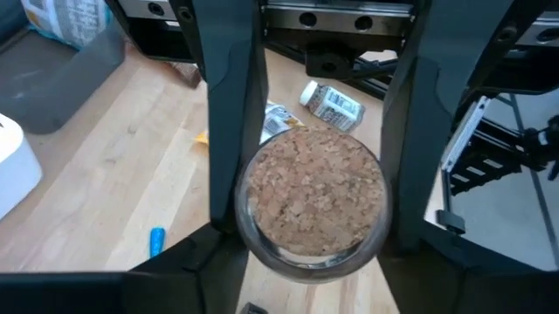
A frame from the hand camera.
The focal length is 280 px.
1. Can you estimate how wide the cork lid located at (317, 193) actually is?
I'd put it at 30 millimeters.
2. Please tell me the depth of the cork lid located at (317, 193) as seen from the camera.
I'd estimate 61 millimeters.
